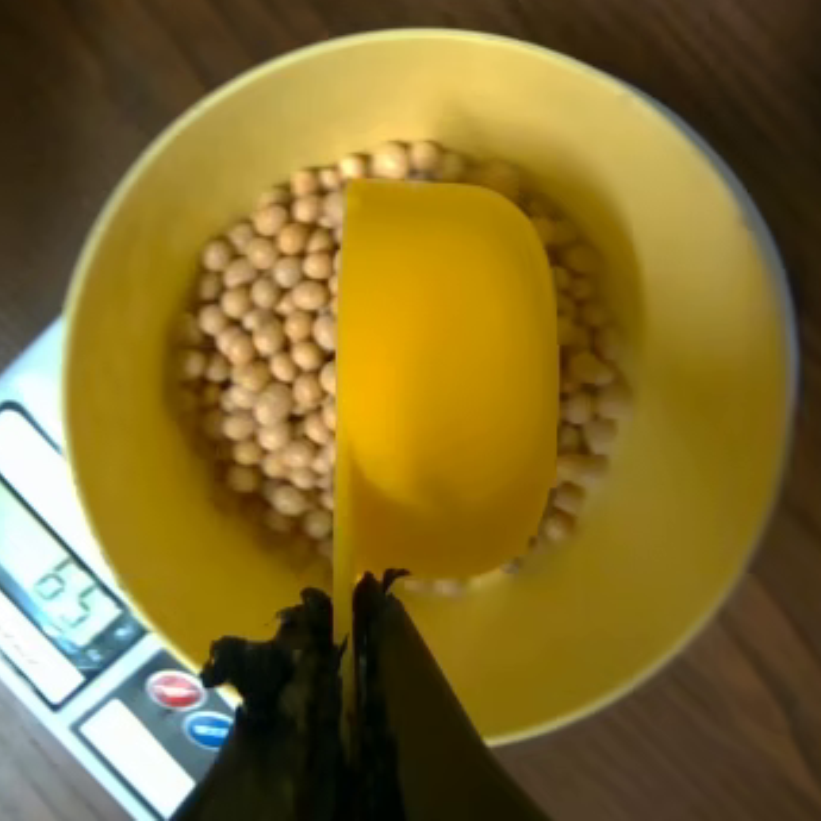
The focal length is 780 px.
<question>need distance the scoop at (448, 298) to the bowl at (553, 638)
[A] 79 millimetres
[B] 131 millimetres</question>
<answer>A</answer>
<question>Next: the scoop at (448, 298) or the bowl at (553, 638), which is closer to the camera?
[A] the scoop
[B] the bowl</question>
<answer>A</answer>
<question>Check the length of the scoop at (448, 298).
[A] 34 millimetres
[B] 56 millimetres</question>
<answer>B</answer>
